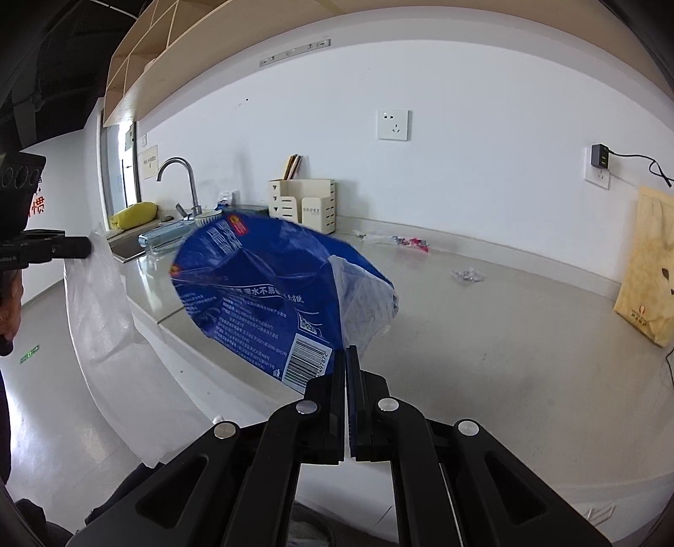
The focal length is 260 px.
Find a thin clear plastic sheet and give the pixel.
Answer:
[105,319]

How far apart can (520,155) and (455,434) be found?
2.268 feet

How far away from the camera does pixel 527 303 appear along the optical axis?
0.422m

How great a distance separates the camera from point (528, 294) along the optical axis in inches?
18.01

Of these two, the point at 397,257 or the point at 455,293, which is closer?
the point at 455,293

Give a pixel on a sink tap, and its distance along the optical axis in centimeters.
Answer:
(193, 188), 84.7 centimeters

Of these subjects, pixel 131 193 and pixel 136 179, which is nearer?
pixel 136 179

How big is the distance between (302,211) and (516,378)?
679mm

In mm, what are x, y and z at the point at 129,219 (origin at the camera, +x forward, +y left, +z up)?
(1110, 1230, 408)

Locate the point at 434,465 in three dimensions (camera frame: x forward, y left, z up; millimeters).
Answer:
(50, -23, -43)

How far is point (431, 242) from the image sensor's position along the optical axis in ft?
2.223

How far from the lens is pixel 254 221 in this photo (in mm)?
137

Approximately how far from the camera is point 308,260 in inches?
5.09

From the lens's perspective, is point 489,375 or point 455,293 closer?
point 489,375

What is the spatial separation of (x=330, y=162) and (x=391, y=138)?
0.673ft

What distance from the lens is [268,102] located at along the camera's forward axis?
708mm

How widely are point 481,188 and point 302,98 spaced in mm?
601

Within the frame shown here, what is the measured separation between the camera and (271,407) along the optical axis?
0.258m

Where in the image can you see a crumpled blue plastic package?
(269,294)

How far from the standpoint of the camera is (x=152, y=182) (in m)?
1.237
